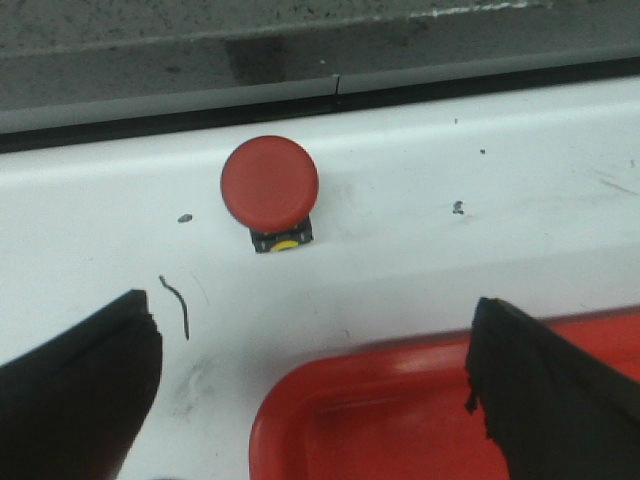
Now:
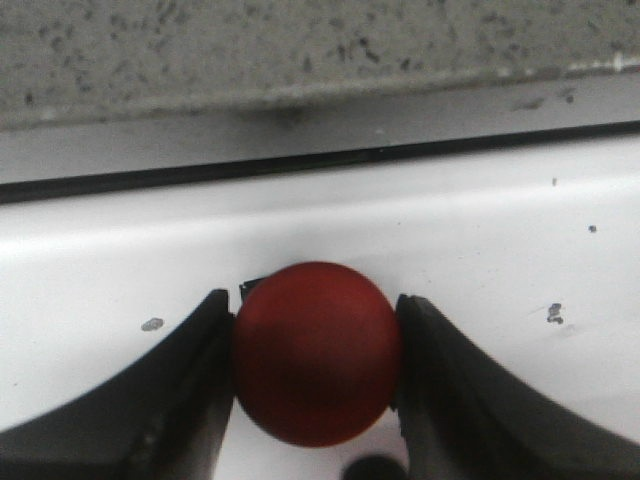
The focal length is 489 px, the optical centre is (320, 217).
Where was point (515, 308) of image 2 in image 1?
[431, 204]
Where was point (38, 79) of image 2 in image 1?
[141, 24]
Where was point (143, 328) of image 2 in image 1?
[178, 221]
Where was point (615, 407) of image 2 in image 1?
[501, 267]
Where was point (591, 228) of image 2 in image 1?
[482, 151]
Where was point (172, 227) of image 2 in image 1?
[197, 155]
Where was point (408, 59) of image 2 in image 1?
[328, 12]
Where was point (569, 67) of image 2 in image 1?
[410, 15]
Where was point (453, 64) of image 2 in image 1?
[352, 14]
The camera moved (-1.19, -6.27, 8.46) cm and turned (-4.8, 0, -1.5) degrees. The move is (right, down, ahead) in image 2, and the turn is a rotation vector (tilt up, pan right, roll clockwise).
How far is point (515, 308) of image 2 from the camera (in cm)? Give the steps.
Match in image 1: (431, 204)
Lens distortion: small
With the camera's turn undone = (431, 204) rotated by (4.8, 0, 1.5) degrees = (432, 166)
Disparity in y = 166 − 308 = -142 px
Pixels from centre = 166 − 217 = -51 px
Depth = (focal length × move down − pixels from centre × move ahead) ÷ disparity = (489 × (-6.27) − (-51) × 8.46) ÷ (-142) = (-3066.03 − (-431.46)) ÷ (-142) = -2634.57 ÷ (-142) = 18.6 cm
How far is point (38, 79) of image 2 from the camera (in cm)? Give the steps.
Match in image 1: (141, 24)
Lens distortion: small
With the camera's turn undone = (141, 24) rotated by (4.8, 0, 1.5) degrees = (140, -30)
Disparity in y = -30 − 79 = -109 px
Pixels from centre = -30 − 217 = -247 px
Depth = (focal length × move down − pixels from centre × move ahead) ÷ disparity = (489 × (-6.27) − (-247) × 8.46) ÷ (-109) = (-3066.03 − (-2089.62)) ÷ (-109) = -976.41 ÷ (-109) = 9.0 cm
